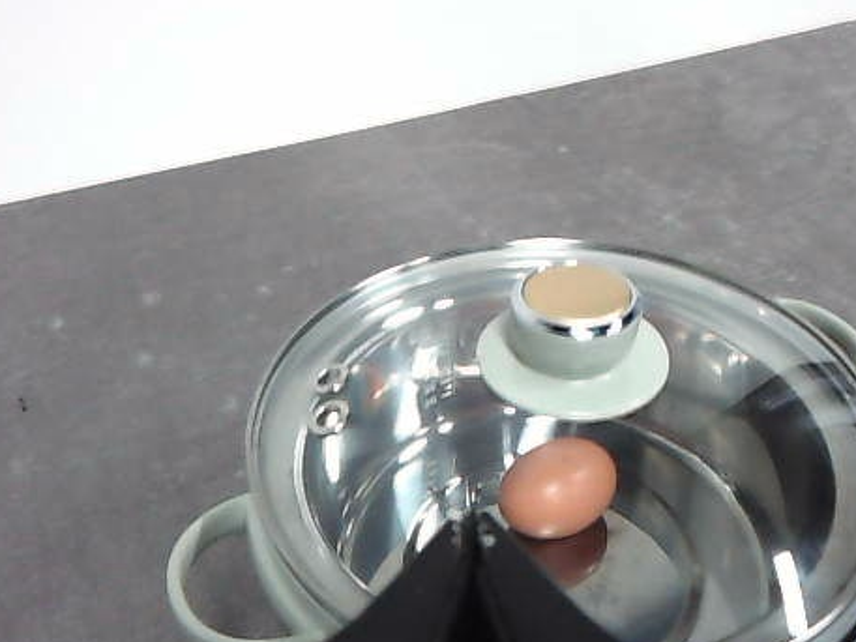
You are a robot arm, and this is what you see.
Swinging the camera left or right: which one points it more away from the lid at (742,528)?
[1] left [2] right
1
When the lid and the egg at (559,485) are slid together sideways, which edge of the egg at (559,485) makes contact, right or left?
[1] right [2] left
1
